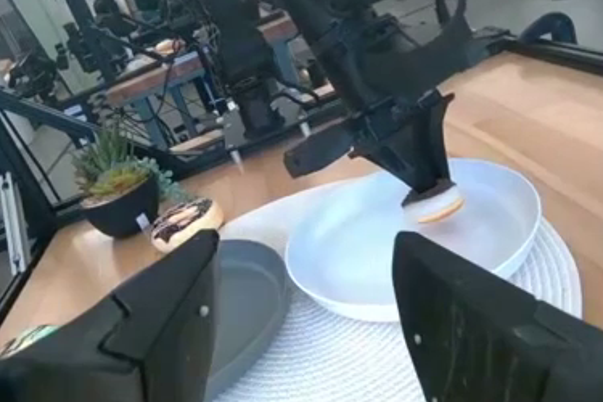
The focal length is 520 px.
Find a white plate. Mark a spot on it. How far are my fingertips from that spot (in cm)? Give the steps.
Where the fingertips would meet: at (314, 263), depth ~ 10.9 cm
White plate: at (344, 235), depth ~ 45.7 cm
Ahead = object depth - fingertip depth = 45.7 - 10.9 = 34.8 cm
Right of the fingertips ~ 6.1 cm
Down from the fingertips ~ 3.5 cm
Straight-line distance = sqrt(ahead**2 + right**2 + down**2) = sqrt(34.8**2 + 6.1**2 + 3.5**2) = 35.5 cm
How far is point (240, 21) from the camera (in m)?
0.667
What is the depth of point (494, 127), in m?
0.545
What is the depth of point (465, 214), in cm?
41.4
